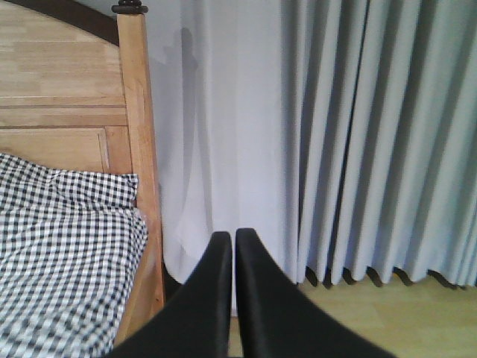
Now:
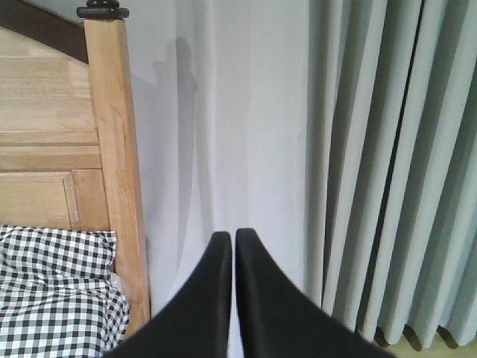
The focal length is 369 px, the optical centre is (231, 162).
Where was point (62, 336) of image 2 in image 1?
[105, 235]
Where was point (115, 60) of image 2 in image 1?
[138, 44]
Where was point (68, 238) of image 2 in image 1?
[102, 178]
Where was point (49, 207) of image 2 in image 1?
[87, 155]
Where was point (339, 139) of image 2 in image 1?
[309, 109]
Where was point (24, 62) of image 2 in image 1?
[73, 45]
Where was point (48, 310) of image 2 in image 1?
[94, 220]
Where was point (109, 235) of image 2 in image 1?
[132, 177]
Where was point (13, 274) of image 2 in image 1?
[63, 201]
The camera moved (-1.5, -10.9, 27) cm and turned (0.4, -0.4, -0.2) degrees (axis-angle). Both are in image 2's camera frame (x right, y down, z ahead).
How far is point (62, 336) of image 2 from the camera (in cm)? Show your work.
Same point in image 1: (105, 235)
Lens distortion: small
Without the rotation = (105, 235) rotated by (-0.4, 0.4, 0.2) degrees = (107, 237)
Parallax in y = 237 - 336 = -99 px
Pixels from centre = 237 - 162 = 75 px
Depth = (focal length * move down - pixels from centre * move ahead) / parallax = (369 * (-10.9) - 75 * 27) / (-99) = (-4022.1 - 2025) / (-99) = -6047.1 / (-99) = 61.1 cm
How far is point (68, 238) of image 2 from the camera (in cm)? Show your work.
Same point in image 1: (102, 178)
Lens distortion: small
Without the rotation = (102, 178) rotated by (-0.4, 0.4, 0.2) degrees = (105, 180)
Parallax in y = 180 - 238 = -58 px
Pixels from centre = 180 - 162 = 18 px
Depth = (focal length * move down - pixels from centre * move ahead) / parallax = (369 * (-10.9) - 18 * 27) / (-58) = (-4022.1 - 486) / (-58) = -4508.1 / (-58) = 77.7 cm
